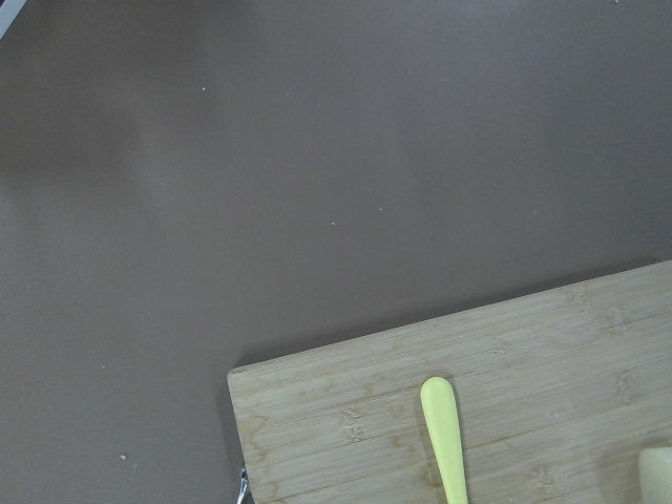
Judge whether the spot at column 42, row 62 lies more than 150 millimetres away from the camera. Yes or no?
=> Yes
How far away from the viewer does the spot at column 265, row 371 sit? Use millimetres. Roughly is fine.
=> 318
Looking at this photo, what's the depth of the spot at column 406, row 120? Use millimetres. Roughly is fine.
=> 363
What distance separates the spot at column 437, row 189 from the camera? Use millimetres. Roughly is fine.
=> 358
In this image, is the spot at column 279, row 90 over 280 millimetres away from the camera? Yes or no?
=> Yes
What's the z-distance of the spot at column 242, row 289 from the camera? Use millimetres. Roughly is fine.
=> 338
